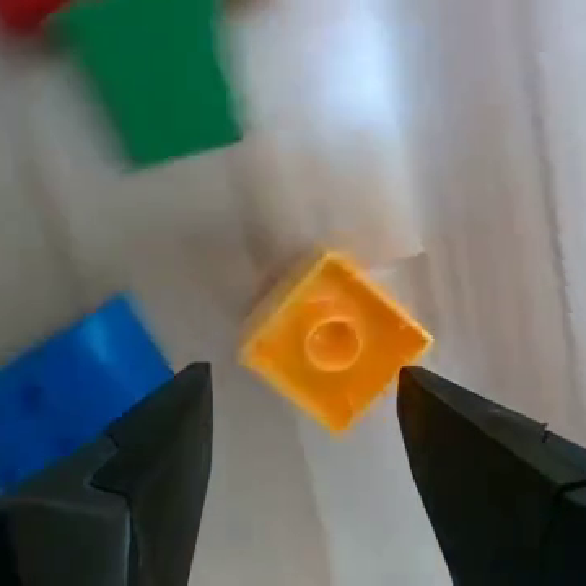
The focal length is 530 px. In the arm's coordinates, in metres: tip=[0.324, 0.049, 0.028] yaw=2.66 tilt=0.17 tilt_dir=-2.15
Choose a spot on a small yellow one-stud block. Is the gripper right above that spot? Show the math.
Small yellow one-stud block: at (334, 339)
Where the gripper would land: (309, 367)
Offset right in the image: about 0.006 m
Offset up in the image: about 0.006 m
Image right, in the arm's axes = (cos(yaw), sin(yaw)) = (cos(2.66), sin(2.66)) = (-0.886, 0.463)
Image up, in the arm's axes = (-sin(yaw), cos(yaw)) = (-0.463, -0.886)
Move = offset right * image right + offset up * image up = 0.006 * (-0.886, 0.463) + 0.006 * (-0.463, -0.886) = (-0.008, -0.003) m
Target = tip + move = (0.324, 0.049) + (-0.008, -0.003) = (0.316, 0.046) m
Length of the move = sqrt((-0.008)^2 + (-0.003)^2) = 0.009 m
Lined up (within 0.02 m)? 0.009 < 0.02, so yes
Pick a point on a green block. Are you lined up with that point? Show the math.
Green block: at (158, 82)
Where the gripper would land: (309, 367)
Offset right in the image: about -0.033 m
Offset up in the image: about 0.063 m
Image right, in the arm's axes = (cos(yaw), sin(yaw)) = (cos(2.66), sin(2.66)) = (-0.886, 0.463)
Image up, in the arm's axes = (-sin(yaw), cos(yaw)) = (-0.463, -0.886)
Move = offset right * image right + offset up * image up = -0.033 * (-0.886, 0.463) + 0.063 * (-0.463, -0.886) = (0.000, -0.071) m
Target = tip + move = (0.324, 0.049) + (0.000, -0.071) = (0.324, -0.022) m
Length of the move = sqrt(0.000^2 + (-0.071)^2) = 0.071 m
Lined up (within 0.02 m)? 0.071 >= 0.02, so no
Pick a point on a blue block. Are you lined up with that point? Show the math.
Blue block: at (49, 406)
Where the gripper would land: (309, 367)
Offset right in the image: about -0.060 m
Offset up in the image: about -0.009 m
Image right, in the arm's axes = (cos(yaw), sin(yaw)) = (cos(2.66), sin(2.66)) = (-0.886, 0.463)
Image up, in the arm's axes = (-sin(yaw), cos(yaw)) = (-0.463, -0.886)
Move = offset right * image right + offset up * image up = -0.060 * (-0.886, 0.463) + (-0.009) * (-0.463, -0.886) = (0.057, -0.020) m
Target = tip + move = (0.324, 0.049) + (0.057, -0.020) = (0.381, 0.029) m
Length of the move = sqrt(0.057^2 + (-0.020)^2) = 0.060 m
Lined up (within 0.02 m)? 0.060 >= 0.02, so no
